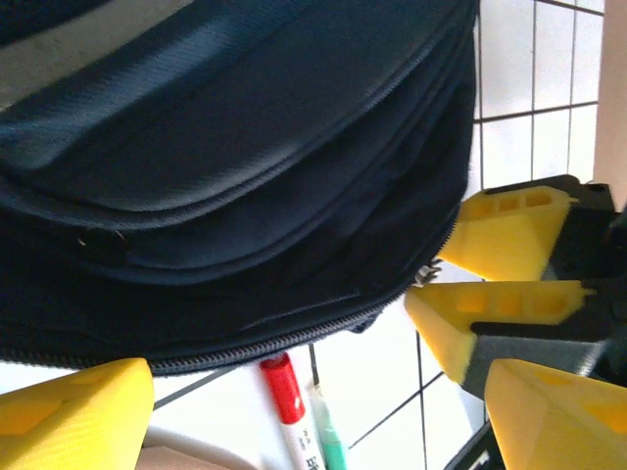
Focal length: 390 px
is point x=519, y=340 nearer to camera compared to point x=369, y=258
(Y/N) Y.
Of point x=591, y=164 and point x=428, y=249, which is a longer way from the camera? Point x=591, y=164.
Between point x=428, y=249 and point x=493, y=130, how far is it in centimeters? A rough figure will do. 24 centimetres.
Which sits in front relative to the camera, point x=506, y=273 or point x=424, y=191? Point x=424, y=191.
